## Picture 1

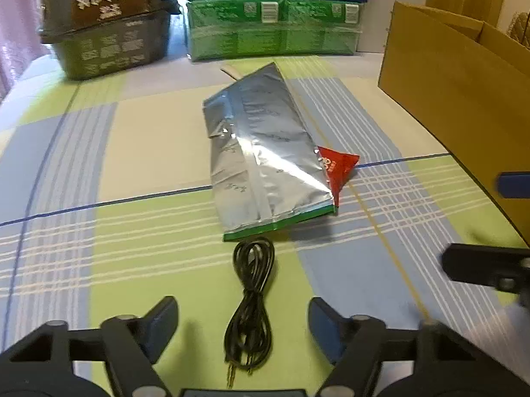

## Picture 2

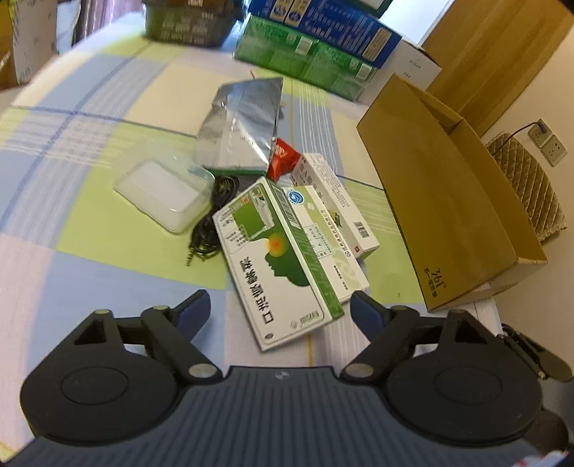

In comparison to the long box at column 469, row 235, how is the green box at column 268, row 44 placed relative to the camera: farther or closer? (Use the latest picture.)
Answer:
Farther
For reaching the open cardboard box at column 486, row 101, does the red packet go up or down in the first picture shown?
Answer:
Up
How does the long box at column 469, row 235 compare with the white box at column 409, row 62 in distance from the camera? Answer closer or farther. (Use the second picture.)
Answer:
Closer
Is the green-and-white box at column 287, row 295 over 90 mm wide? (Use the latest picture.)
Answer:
No
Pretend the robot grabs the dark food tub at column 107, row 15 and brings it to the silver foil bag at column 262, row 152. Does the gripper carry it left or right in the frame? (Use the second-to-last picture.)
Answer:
Right
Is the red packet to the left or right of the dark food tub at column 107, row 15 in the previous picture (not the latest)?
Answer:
Right
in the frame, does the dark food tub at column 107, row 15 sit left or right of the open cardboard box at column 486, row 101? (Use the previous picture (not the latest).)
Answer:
Left
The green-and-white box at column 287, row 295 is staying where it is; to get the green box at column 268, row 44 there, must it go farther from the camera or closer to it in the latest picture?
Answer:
Closer
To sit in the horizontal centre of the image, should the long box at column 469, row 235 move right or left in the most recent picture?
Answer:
Left
